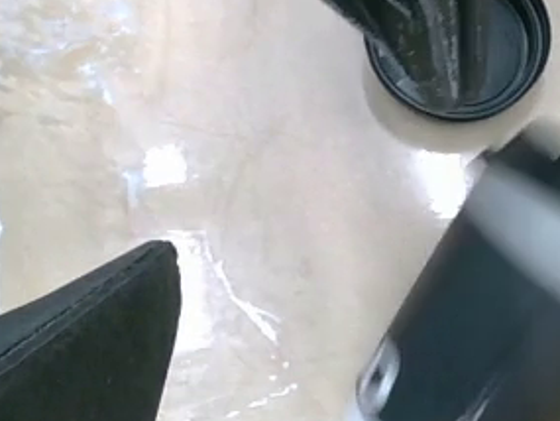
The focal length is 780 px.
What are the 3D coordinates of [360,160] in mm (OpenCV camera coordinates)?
(40, -25, 379)

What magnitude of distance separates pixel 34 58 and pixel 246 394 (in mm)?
209

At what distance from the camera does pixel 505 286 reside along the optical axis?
23.4cm

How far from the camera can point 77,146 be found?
40.5 cm

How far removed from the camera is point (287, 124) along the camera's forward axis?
0.39 m

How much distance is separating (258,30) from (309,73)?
0.04 metres

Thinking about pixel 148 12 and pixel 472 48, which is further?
pixel 148 12

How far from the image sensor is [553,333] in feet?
0.75

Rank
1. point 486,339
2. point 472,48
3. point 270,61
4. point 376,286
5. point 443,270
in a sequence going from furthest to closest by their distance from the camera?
1. point 270,61
2. point 376,286
3. point 443,270
4. point 486,339
5. point 472,48

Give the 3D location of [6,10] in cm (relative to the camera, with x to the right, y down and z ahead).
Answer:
(-14.4, -10.7, 43.6)

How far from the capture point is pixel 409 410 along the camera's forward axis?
24.7 centimetres

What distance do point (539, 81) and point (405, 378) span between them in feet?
0.64

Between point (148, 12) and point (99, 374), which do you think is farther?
point (148, 12)

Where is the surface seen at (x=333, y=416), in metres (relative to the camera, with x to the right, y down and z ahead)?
(0.024, 0.090, 0.345)

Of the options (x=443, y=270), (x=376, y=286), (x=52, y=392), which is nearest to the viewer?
(x=52, y=392)

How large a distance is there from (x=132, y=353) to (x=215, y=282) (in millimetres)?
242

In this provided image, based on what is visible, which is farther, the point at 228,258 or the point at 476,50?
the point at 228,258

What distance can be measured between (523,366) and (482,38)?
0.329ft

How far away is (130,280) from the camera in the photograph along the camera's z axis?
129 mm

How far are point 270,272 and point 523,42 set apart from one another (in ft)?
0.55

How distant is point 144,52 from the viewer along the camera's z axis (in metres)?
0.41

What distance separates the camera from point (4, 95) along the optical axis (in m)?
0.42

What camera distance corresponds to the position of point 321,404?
0.35 metres
